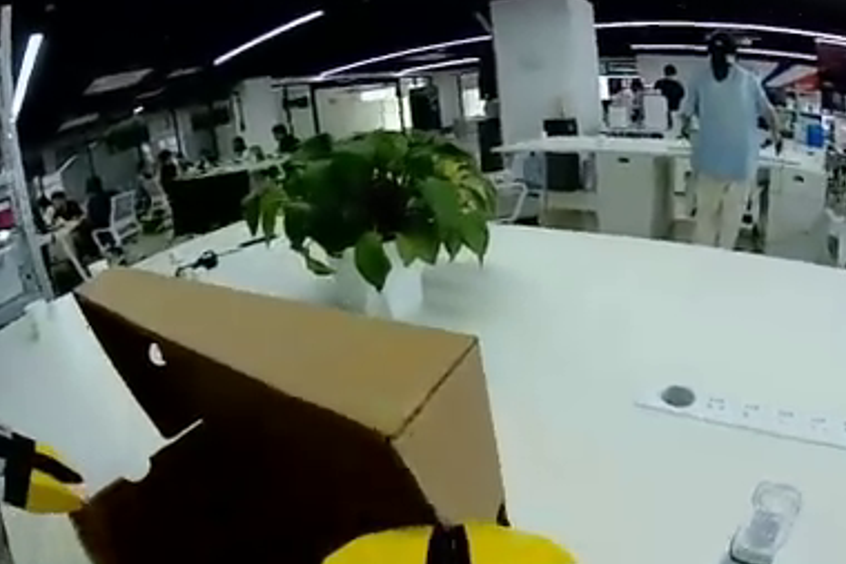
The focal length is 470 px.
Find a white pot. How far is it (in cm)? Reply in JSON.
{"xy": [397, 302], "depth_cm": 72.2}
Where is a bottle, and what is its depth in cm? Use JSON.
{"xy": [760, 538], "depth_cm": 18.7}
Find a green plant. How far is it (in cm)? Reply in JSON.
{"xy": [364, 192], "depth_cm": 59.2}
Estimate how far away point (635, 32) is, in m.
5.16
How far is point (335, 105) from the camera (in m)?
5.66
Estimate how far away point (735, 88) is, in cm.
194.0
